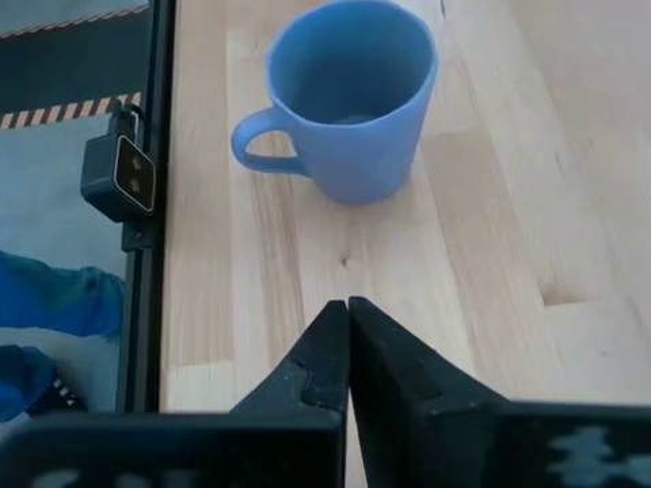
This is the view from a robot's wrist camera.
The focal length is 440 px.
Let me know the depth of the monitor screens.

monitor screens not visible

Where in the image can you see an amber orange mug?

not visible

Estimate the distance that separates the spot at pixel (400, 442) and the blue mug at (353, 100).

0.266 meters

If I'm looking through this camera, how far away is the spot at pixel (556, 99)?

0.308 meters

